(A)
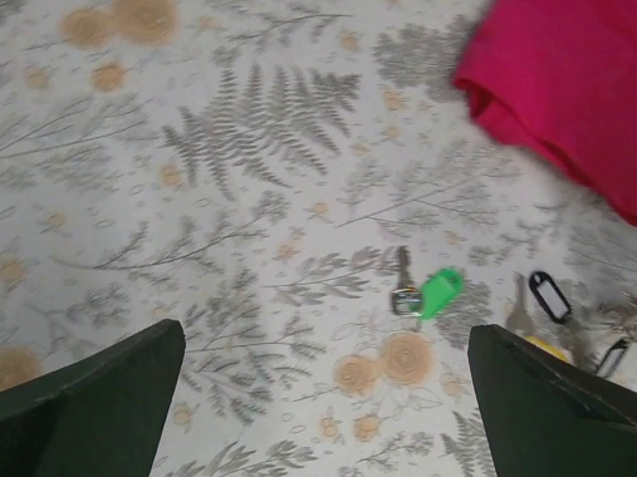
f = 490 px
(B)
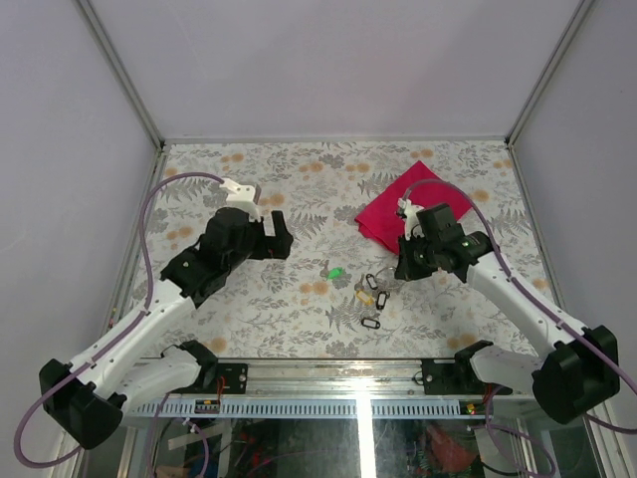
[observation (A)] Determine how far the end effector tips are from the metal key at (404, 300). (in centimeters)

22.1cm

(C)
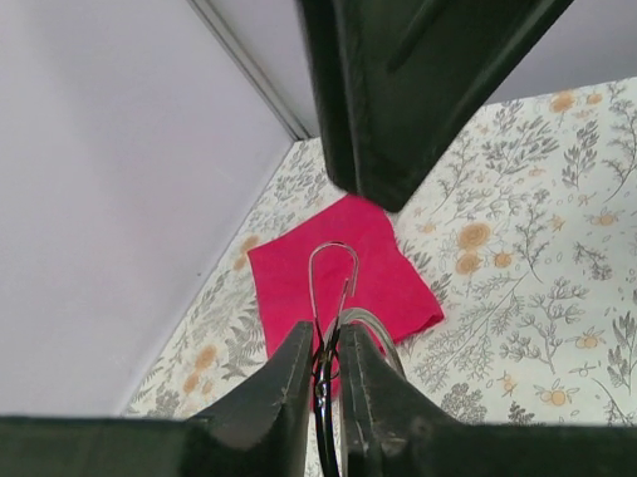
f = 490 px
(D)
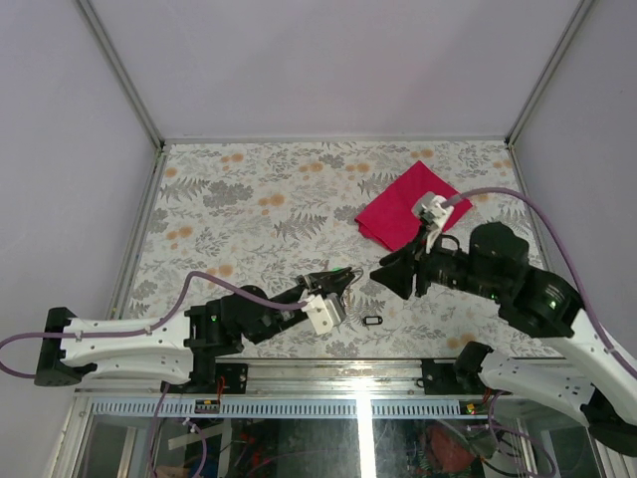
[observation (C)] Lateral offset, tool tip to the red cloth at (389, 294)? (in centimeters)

Right 6.5cm

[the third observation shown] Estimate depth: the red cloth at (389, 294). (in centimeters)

55.4cm

